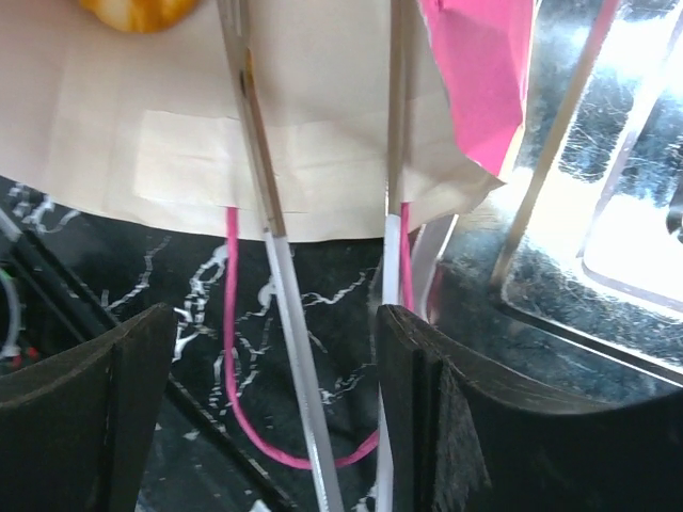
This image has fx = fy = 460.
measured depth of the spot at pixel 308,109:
20.6 centimeters
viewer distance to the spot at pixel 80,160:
21.2 centimeters
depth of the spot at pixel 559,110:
18.0 centimeters
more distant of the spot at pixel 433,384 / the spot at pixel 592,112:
The spot at pixel 592,112
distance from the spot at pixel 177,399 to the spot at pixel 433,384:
19.8 centimeters
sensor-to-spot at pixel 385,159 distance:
19.9 centimeters
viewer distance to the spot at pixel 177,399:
24.7 centimeters
